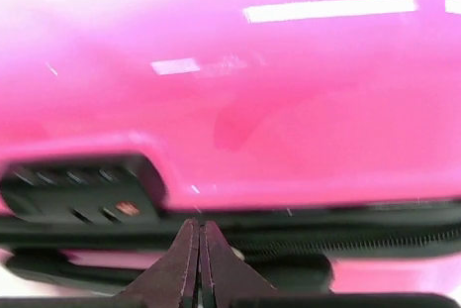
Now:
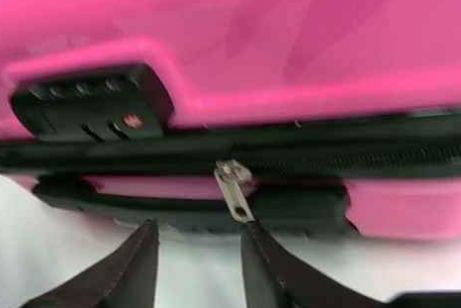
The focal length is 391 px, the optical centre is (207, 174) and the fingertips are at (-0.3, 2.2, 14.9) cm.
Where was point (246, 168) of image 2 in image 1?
[237, 250]
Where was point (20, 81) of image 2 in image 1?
[7, 165]
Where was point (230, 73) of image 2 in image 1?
[225, 164]
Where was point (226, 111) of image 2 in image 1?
[218, 196]
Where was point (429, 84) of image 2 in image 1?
[405, 182]
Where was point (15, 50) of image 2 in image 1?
[3, 134]
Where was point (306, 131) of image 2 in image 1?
[296, 217]
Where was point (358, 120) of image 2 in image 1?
[343, 209]
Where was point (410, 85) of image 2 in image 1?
[388, 182]
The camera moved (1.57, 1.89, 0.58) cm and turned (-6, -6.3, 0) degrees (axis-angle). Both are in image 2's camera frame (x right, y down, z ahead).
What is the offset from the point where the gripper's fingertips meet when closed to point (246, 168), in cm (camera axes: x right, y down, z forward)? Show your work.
Same point in image 1: (237, 250)
Lens distortion: small
With the camera's turn undone = (237, 250) rotated by (6, 6.3, 0) degrees = (280, 209)
Disparity in y = 209 - 168 = 41 px
Pixels from centre = 209 - 174 = 35 px
Depth = (focal length * move down - pixels from centre * move ahead) / disparity = (391 * 1.89 - 35 * 0.58) / 41 = (738.99 - 20.3) / 41 = 718.69 / 41 = 17.5 cm
Right of the camera = (x - centre x) * depth / focal length = (246 - 207) * 17.5 / 391 = 1.7 cm
Down from the camera = (y - centre y) * depth / focal length = (168 - 174) * 17.5 / 391 = -0.3 cm
From the fingertips = (right, down, depth) - fingertips = (1.7, -0.3, 17.5) - (-0.3, 2.2, 14.9) = (2.0, -2.5, 2.6) cm
Would the fingertips close on that exact spot? no
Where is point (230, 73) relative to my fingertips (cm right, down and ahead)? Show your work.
Same point in image 1: (225, 164)
Lens distortion: small
With the camera's turn undone = (225, 164) rotated by (6, 6.3, 0) degrees = (269, 122)
Disparity in y = 122 - 73 = 49 px
Pixels from centre = 122 - 174 = -52 px
Depth = (focal length * move down - pixels from centre * move ahead) / disparity = (391 * 1.89 - (-52) * 0.58) / 49 = (738.99 - (-30.16)) / 49 = 769.15 / 49 = 15.7 cm
Right of the camera = (x - centre x) * depth / focal length = (230 - 207) * 15.7 / 391 = 0.9 cm
Down from the camera = (y - centre y) * depth / focal length = (73 - 174) * 15.7 / 391 = -4.1 cm
From the fingertips = (right, down, depth) - fingertips = (0.9, -4.1, 15.7) - (-0.3, 2.2, 14.9) = (1.2, -6.3, 0.8) cm
Would the fingertips close on that exact spot? no
